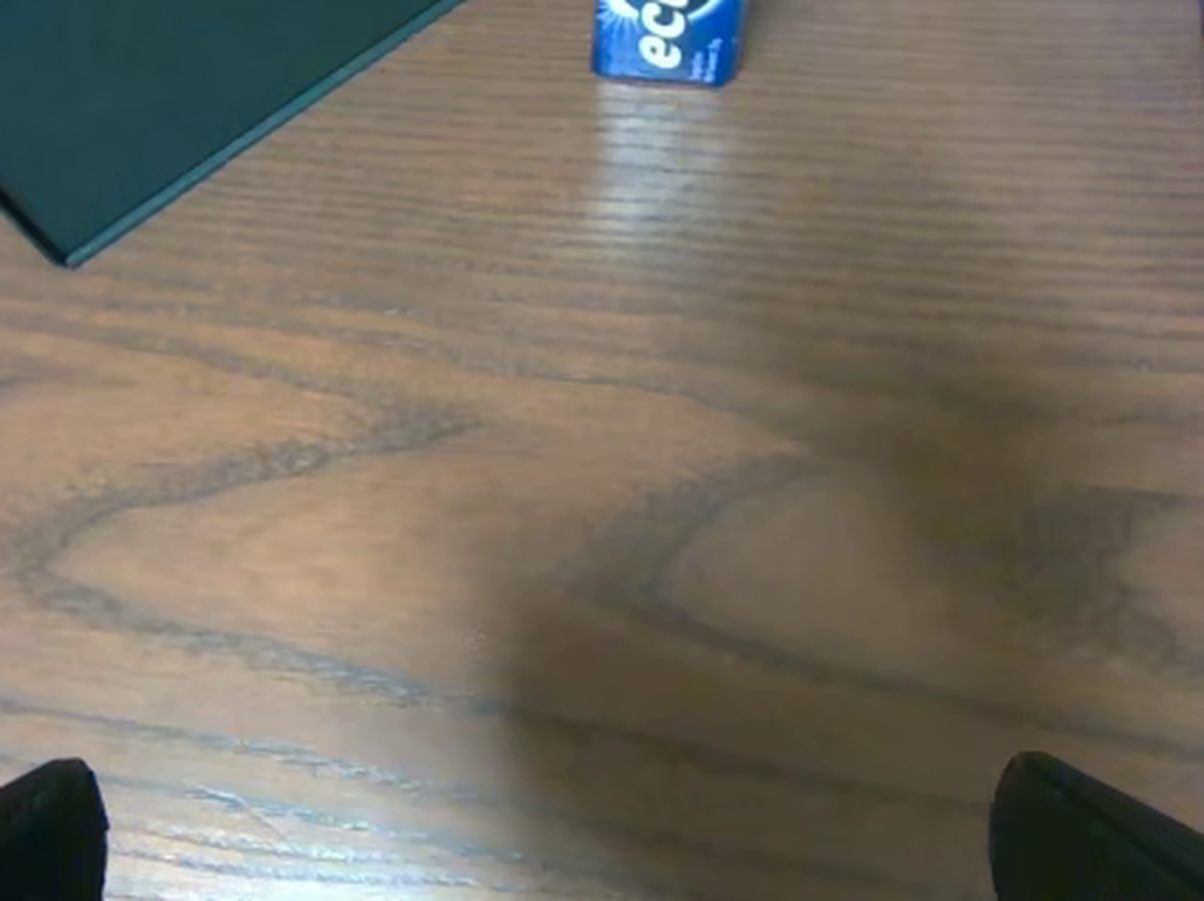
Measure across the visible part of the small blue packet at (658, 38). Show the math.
Actual span ≈ 3.7 cm
Endpoints: (594, 38), (741, 38)
Apparent span = 741 - 594 = 147 px
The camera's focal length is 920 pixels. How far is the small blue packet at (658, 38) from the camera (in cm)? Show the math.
Distance = focal length · actual span / apparent span = 920 · 3.7 / 147 = 23.2 cm
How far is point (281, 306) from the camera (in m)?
0.229
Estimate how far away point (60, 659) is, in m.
0.203
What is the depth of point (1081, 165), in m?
0.230
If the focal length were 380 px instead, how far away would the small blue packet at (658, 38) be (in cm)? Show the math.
Distance = focal length · actual span / apparent span = 380 · 3.7 / 147 = 9.6 cm
